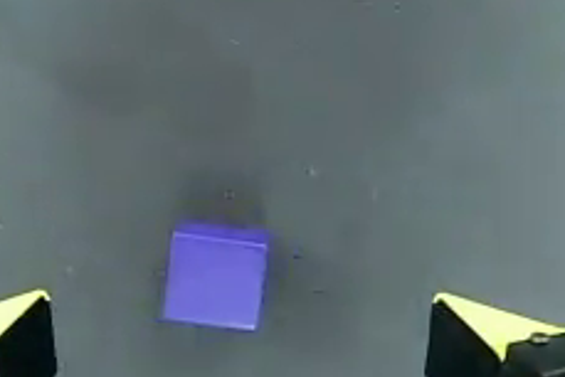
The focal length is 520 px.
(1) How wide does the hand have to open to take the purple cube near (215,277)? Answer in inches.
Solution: 1.3 in
